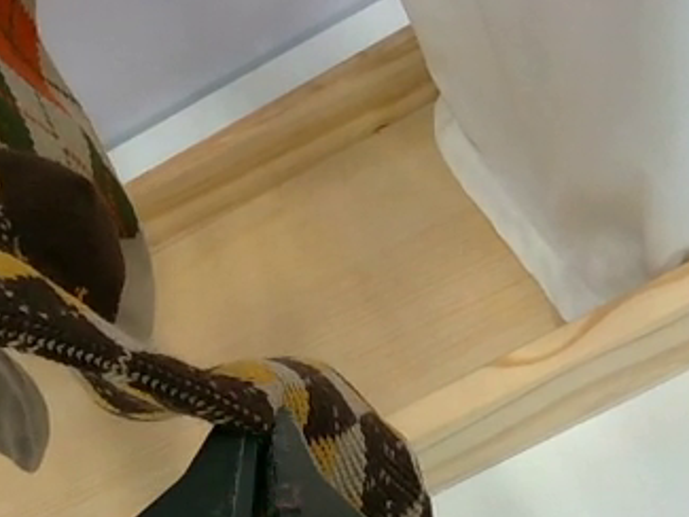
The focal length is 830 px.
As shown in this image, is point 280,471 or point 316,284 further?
point 316,284

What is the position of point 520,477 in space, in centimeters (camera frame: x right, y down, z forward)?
(7.5, 9.4, 35.9)

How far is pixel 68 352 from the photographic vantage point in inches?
4.54

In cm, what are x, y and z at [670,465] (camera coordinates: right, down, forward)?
(13.1, 8.4, 34.4)

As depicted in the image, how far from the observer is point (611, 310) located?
0.338 meters

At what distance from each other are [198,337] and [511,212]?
180mm

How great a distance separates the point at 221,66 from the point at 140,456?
0.320 meters

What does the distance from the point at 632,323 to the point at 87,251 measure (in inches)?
9.15

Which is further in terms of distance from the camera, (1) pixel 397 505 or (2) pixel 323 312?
(2) pixel 323 312

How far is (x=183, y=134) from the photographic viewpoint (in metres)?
0.581

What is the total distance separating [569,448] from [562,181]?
11.5 centimetres

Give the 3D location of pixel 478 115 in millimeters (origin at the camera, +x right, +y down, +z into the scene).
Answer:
(67, -73, 444)

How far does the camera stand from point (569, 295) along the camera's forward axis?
390 mm

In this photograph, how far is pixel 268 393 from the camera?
0.454ft

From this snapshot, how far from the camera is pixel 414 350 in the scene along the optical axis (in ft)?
1.344

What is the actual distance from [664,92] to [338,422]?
0.574 ft

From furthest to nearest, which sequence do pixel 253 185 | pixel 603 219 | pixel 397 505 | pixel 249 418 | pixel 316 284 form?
1. pixel 253 185
2. pixel 316 284
3. pixel 603 219
4. pixel 397 505
5. pixel 249 418

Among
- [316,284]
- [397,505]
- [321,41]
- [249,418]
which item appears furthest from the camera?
[321,41]

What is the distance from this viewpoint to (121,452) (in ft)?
1.391

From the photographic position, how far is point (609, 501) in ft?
1.123

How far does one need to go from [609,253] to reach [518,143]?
70mm

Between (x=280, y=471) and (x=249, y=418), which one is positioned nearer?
(x=280, y=471)

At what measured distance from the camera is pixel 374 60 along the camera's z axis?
48.1 cm
